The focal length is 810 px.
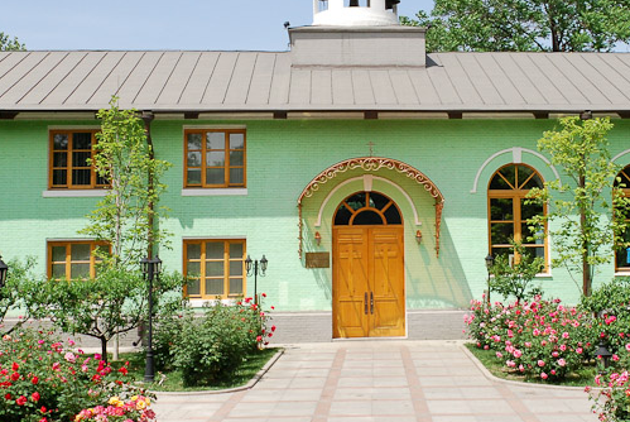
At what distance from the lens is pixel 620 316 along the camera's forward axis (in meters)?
14.7

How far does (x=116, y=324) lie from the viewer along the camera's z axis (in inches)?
656

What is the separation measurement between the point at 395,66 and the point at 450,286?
20.8 feet

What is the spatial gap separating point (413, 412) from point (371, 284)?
732 centimetres

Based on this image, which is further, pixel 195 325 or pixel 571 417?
pixel 195 325

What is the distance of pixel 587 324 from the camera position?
15.1 m

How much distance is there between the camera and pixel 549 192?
18.9 m

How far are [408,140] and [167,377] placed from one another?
7.74 meters

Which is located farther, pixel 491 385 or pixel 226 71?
pixel 226 71

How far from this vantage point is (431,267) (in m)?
19.2

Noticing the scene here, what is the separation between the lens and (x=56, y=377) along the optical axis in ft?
38.8

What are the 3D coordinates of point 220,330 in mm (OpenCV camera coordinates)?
(-1637, 2076, 14750)

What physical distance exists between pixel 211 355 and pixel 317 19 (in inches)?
472

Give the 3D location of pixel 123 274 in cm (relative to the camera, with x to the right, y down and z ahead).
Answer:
(-374, 122, 1660)

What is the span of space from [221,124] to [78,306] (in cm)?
548

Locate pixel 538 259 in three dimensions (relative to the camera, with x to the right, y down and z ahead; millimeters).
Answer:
(5290, 1154, 18953)

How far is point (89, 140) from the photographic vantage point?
1959 cm

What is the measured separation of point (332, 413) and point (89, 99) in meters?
10.8

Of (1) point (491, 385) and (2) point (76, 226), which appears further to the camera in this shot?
(2) point (76, 226)

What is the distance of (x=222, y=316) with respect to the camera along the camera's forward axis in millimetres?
15482

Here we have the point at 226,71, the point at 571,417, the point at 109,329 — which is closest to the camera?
the point at 571,417

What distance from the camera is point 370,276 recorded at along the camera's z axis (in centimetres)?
1941

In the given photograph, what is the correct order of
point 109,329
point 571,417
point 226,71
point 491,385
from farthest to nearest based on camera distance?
1. point 226,71
2. point 109,329
3. point 491,385
4. point 571,417
